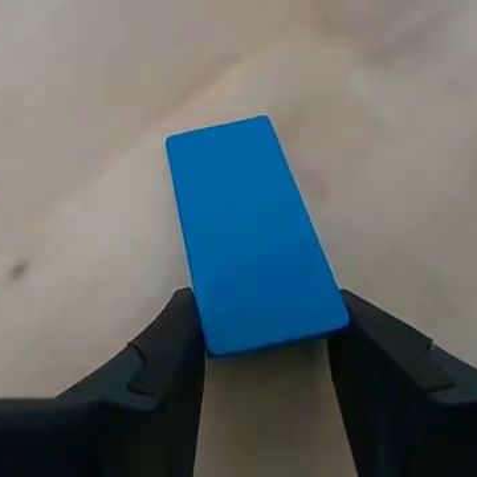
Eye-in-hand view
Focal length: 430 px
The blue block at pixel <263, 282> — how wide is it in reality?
About 0.029 meters
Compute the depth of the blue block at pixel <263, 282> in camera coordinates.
About 0.092 meters
